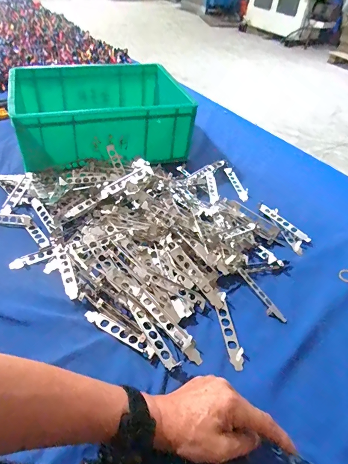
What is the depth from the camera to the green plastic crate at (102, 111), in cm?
82.2
